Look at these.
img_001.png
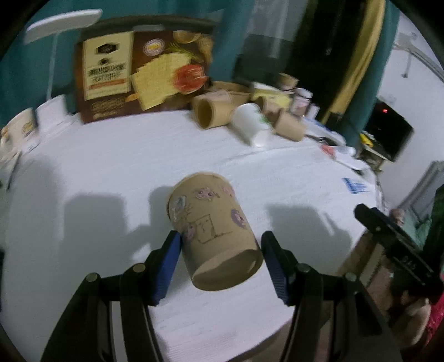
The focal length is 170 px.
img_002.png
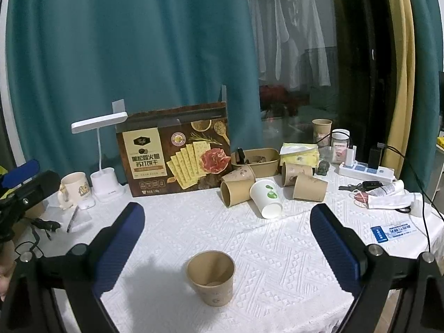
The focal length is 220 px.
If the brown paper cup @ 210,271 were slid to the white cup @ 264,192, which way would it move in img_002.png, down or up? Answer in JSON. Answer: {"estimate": "up"}
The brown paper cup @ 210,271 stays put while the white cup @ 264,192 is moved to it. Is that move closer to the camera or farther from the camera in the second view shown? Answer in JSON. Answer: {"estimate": "closer"}
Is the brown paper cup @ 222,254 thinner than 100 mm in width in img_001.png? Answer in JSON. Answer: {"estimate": true}
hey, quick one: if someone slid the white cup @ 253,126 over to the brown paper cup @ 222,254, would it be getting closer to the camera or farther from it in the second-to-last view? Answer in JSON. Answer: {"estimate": "closer"}
